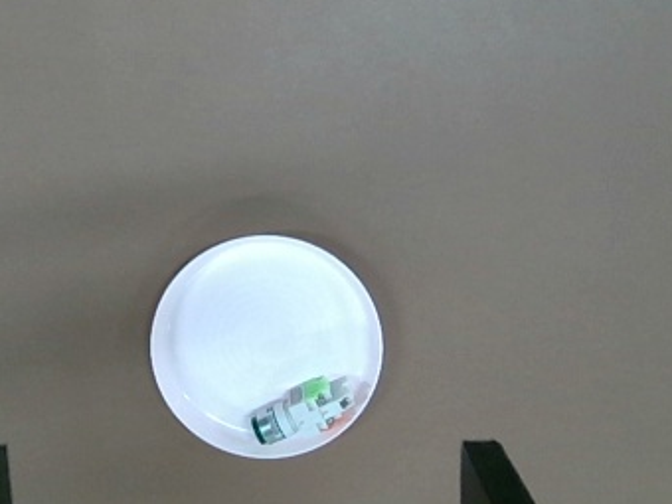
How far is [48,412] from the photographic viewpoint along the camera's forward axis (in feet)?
2.079

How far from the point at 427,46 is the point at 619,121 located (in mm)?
162

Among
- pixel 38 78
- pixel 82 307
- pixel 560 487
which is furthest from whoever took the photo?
pixel 560 487

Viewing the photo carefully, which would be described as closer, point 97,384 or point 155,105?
point 155,105

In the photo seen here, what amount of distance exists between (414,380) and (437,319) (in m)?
0.055

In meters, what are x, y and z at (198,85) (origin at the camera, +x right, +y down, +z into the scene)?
(-0.107, -0.129, 0.582)

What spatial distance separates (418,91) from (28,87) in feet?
0.999

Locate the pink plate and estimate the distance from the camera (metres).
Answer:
[244,335], 0.623 metres

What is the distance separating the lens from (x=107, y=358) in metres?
0.626

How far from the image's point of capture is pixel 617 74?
596 millimetres

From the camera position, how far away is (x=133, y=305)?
61.8cm

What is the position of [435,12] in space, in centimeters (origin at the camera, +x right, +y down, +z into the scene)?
(7.6, -18.4, 57.9)

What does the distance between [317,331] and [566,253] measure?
20.8 cm

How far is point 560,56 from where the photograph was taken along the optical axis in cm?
59.1

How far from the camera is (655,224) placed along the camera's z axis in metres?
0.624

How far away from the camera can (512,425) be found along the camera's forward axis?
0.656 meters

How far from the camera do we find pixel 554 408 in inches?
25.75

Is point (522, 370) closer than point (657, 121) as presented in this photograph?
No
